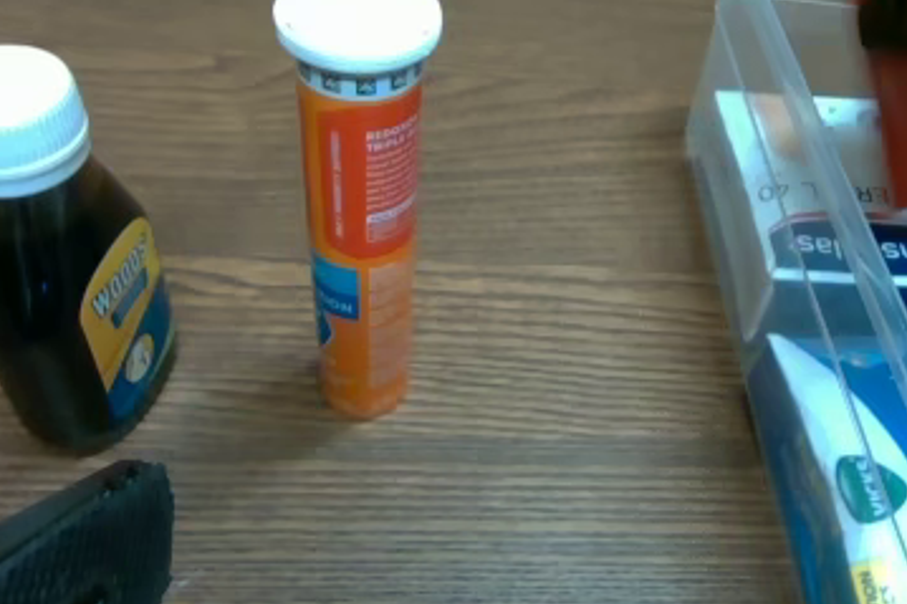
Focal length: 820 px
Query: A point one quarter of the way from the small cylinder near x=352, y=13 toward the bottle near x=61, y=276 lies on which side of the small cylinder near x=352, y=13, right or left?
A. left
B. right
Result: A. left
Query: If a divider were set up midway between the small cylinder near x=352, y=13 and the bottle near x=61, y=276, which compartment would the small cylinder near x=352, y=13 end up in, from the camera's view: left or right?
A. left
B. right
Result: B. right
